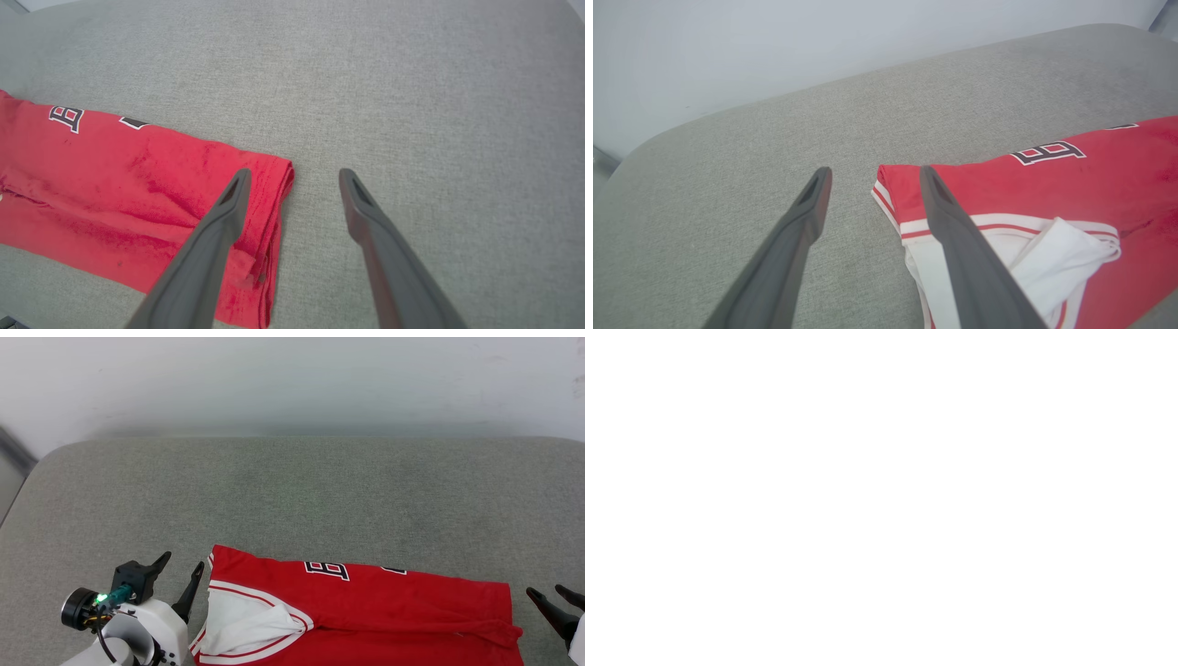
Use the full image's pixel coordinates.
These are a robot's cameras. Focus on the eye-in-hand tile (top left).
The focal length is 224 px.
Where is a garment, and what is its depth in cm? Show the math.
Pixel: (114, 192)
Edges: (115, 281), (156, 125)
Size in pixels = √((156 − 115)² + (281 − 125)²) = 161 px
Actual size ≈ 13.2 cm
Distance = focal length × actual size / size in pixels = 224 × 13.2 / 161 = 18.4 cm
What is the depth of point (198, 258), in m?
0.065
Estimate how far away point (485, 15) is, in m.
0.229
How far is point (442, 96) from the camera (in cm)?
19.3
